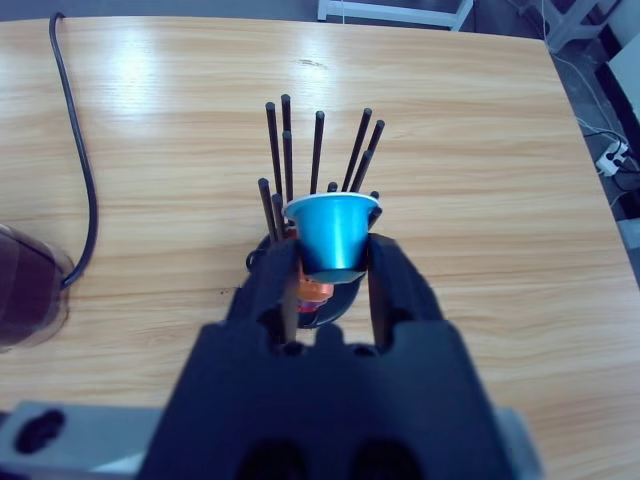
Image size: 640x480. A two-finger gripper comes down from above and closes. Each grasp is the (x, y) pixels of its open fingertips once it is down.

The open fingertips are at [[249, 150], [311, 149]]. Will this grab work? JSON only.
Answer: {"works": true}

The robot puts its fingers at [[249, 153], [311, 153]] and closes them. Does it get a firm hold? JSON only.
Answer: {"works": true}

